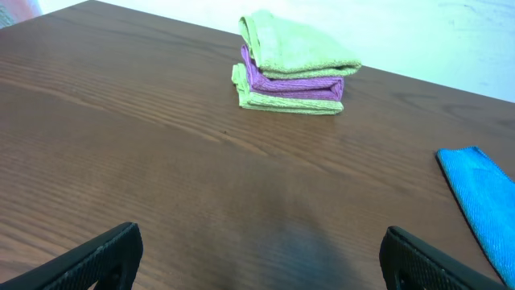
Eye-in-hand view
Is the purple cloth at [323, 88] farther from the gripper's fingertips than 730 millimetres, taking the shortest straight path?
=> No.
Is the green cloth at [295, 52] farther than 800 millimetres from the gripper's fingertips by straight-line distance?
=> No.
